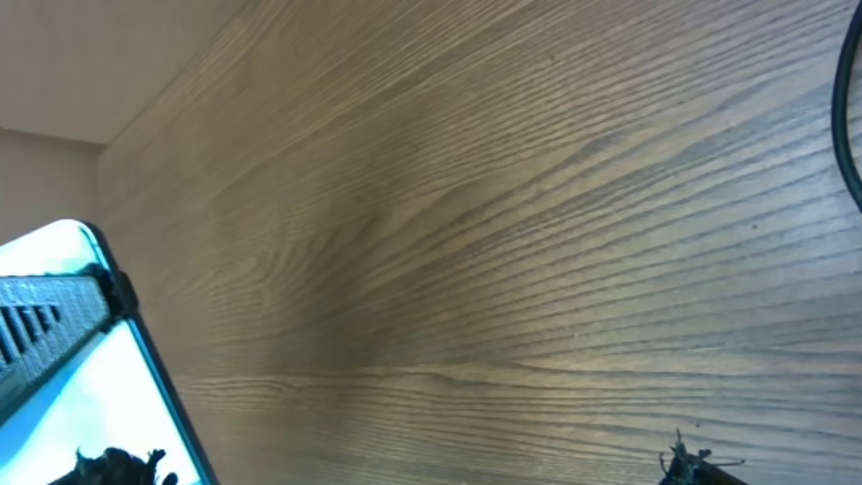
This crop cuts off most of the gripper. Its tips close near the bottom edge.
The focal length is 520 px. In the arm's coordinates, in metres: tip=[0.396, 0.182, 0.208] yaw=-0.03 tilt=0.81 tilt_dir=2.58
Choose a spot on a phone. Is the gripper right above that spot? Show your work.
Phone: at (105, 405)
Where the gripper would land: (708, 342)
Error right in the picture ≈ -0.135 m
Error up in the picture ≈ -0.011 m
Picture right, in the arm's axes = (cos(yaw), sin(yaw)) = (cos(-0.03), sin(-0.03)) = (1.000, -0.030)
Picture up, in the arm's axes = (-sin(yaw), cos(yaw)) = (0.030, 1.000)
Move = error right × picture right + error up × picture up = -0.135 × (1.000, -0.030) + (-0.011) × (0.030, 1.000) = (-0.135, -0.007) m
Target = tip + move = (0.396, 0.182) + (-0.135, -0.007) = (0.261, 0.175) m
Distance to move = √((-0.135)² + (-0.007)²) = 0.135 m
Lined up (within 0.02 m)? 0.135 ≥ 0.02, so no
